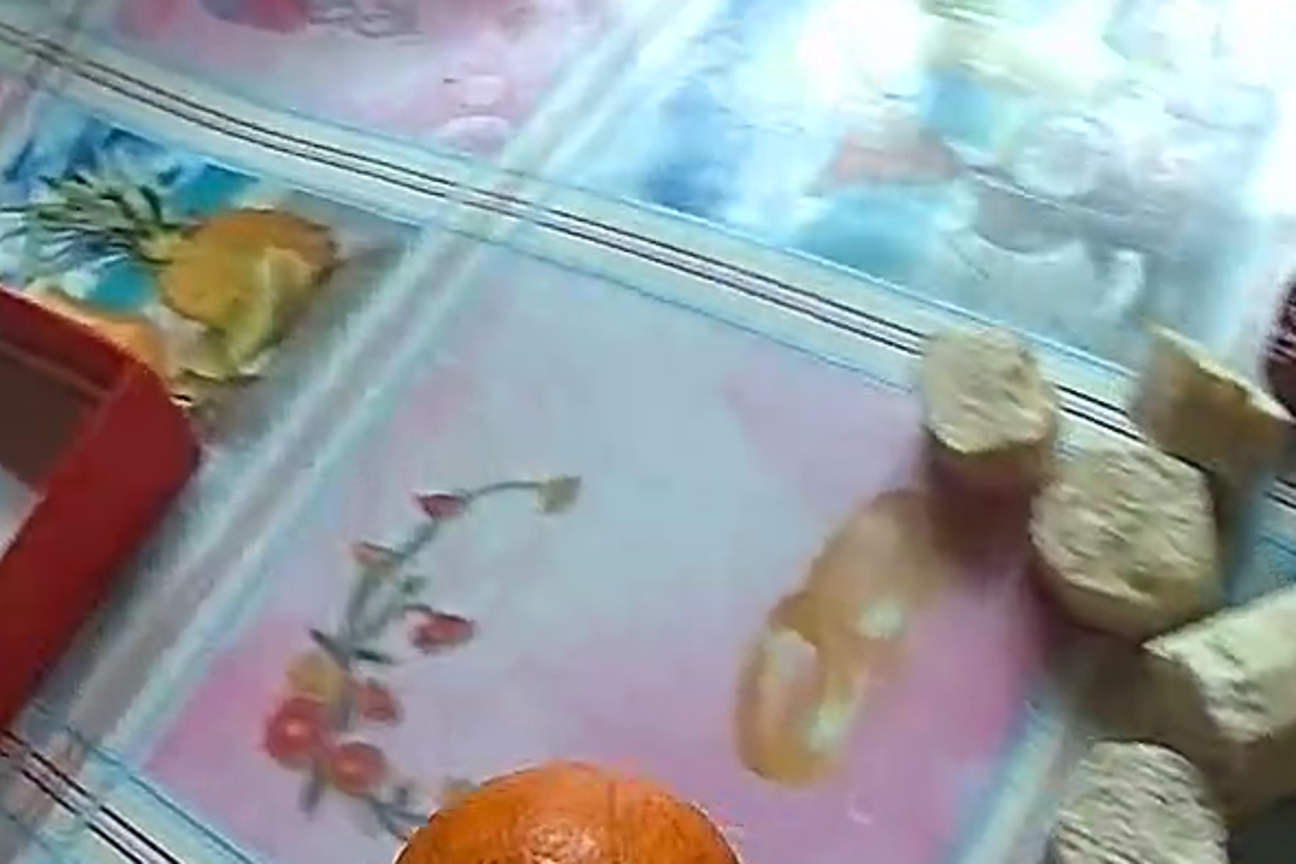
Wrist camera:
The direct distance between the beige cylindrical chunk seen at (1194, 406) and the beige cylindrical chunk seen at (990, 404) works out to 3 centimeters.
